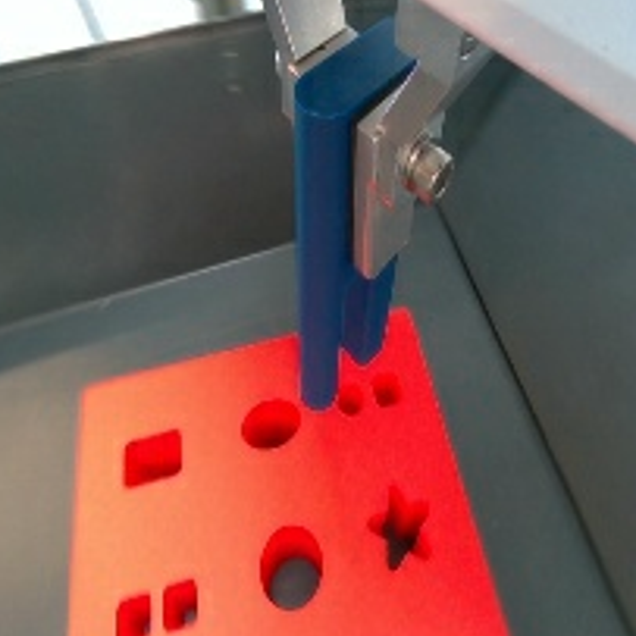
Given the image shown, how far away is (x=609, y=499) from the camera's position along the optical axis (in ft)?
1.05

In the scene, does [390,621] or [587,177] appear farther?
[587,177]

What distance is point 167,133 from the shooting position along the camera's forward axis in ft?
1.23

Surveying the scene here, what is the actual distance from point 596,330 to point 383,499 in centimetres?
18.2

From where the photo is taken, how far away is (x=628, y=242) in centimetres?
33.4

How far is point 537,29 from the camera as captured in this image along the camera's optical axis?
0.224ft

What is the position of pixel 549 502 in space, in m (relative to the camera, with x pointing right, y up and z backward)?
(0.164, -0.098, -0.341)

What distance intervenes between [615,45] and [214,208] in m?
0.38

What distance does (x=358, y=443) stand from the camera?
310mm

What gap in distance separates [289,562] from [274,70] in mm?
268

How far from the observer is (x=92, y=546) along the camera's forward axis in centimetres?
28.2

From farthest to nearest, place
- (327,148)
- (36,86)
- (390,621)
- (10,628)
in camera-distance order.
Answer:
1. (36,86)
2. (10,628)
3. (390,621)
4. (327,148)

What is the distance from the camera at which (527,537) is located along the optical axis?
331mm

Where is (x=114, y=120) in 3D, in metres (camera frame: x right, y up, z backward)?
(-0.149, 0.108, -0.358)

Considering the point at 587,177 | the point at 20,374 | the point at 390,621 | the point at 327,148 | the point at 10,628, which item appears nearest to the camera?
the point at 327,148

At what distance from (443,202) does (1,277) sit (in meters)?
0.38

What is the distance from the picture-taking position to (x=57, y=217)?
0.38 meters

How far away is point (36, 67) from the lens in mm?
328

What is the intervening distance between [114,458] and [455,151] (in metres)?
0.35

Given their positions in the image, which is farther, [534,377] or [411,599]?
[534,377]

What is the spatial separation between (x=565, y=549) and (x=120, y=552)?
0.935 ft

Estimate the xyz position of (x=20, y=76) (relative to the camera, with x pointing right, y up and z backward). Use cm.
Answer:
(-19.8, 12.0, -32.5)

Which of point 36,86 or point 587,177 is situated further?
point 587,177
